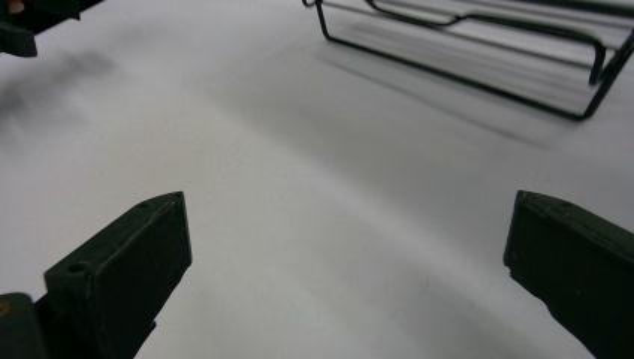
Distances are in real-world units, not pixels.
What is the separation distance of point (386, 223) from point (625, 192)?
109 millimetres

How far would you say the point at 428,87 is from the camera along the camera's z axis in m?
0.22

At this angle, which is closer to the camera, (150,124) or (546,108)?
(546,108)

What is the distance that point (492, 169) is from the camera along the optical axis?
17.1cm

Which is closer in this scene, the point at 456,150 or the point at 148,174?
the point at 456,150

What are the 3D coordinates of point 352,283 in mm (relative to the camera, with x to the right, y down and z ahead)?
(17, 49, 151)

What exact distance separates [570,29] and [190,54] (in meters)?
0.32

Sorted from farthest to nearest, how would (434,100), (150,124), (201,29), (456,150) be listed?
1. (201,29)
2. (150,124)
3. (434,100)
4. (456,150)

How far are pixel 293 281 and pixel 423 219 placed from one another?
7.1 cm

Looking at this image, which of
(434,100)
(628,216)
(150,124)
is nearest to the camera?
(628,216)

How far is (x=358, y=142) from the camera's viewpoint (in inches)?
8.01

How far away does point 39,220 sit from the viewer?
0.749 ft

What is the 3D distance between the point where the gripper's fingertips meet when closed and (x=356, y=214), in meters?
0.06

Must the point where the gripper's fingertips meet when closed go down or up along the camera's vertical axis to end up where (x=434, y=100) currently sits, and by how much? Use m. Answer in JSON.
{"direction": "up", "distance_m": 0.057}

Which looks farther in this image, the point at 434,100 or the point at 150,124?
the point at 150,124

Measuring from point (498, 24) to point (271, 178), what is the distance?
8.14 inches

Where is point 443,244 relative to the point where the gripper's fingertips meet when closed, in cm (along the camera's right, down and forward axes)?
(5.1, 2.4, 4.0)

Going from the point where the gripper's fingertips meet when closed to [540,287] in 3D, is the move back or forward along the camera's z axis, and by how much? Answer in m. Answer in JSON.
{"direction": "back", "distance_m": 0.032}

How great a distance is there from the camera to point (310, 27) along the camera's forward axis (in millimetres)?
305

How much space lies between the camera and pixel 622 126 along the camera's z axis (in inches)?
6.63

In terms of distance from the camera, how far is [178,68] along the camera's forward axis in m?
0.32

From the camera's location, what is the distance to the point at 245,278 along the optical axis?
16.5 centimetres

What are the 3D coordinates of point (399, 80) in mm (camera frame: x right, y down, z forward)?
(60, -71, 231)

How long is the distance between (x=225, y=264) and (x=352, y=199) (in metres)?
0.08

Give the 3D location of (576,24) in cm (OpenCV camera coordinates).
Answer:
(17.8, -10.6, 22.1)

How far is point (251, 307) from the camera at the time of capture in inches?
6.08

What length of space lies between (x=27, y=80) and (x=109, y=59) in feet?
0.36
